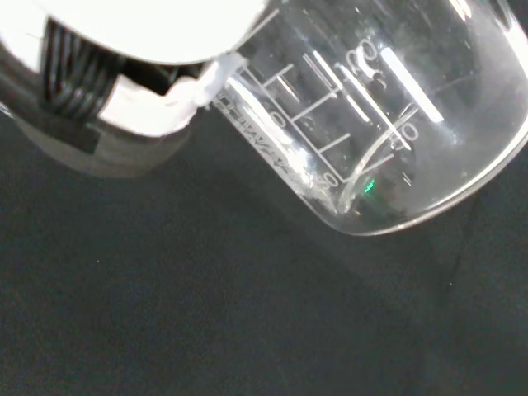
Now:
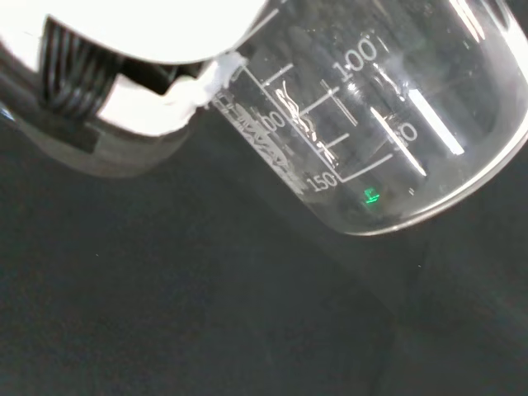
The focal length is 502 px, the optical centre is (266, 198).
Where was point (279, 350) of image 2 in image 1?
[294, 370]
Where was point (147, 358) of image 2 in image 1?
[149, 374]
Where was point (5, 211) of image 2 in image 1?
[2, 213]
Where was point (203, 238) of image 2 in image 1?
[211, 246]
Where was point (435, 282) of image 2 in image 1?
[466, 301]
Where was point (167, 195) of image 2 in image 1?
[173, 200]
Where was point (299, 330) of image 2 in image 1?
[317, 349]
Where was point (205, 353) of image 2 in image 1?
[213, 370]
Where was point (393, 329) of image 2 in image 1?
[421, 351]
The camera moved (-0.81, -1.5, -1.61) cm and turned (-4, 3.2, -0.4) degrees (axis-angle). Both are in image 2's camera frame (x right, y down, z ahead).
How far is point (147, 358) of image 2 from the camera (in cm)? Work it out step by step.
Match in image 1: (149, 374)
Lens distortion: small
Corrected for the turn = (149, 374) rotated by (4, -3.2, 0.4) degrees = (121, 337)
Shift in x = 121 - 147 = -26 px
Pixels from centre = 121 - 266 = -145 px
Depth = (focal length * move right - pixels from centre * move ahead) / shift = (502 * (-0.81) - (-145) * (-1.61)) / (-26) = (-406.62 - 233.45) / (-26) = -640.07 / (-26) = 24.6 cm
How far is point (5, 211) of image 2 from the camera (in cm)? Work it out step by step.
Match in image 1: (2, 213)
Lens distortion: small
Corrected for the turn = (2, 213) rotated by (4, -3.2, 0.4) degrees = (-35, 176)
Shift in x = -35 - 5 = -40 px
Pixels from centre = -35 - 266 = -301 px
Depth = (focal length * move right - pixels from centre * move ahead) / shift = (502 * (-0.81) - (-301) * (-1.61)) / (-40) = (-406.62 - 484.61) / (-40) = -891.23 / (-40) = 22.3 cm
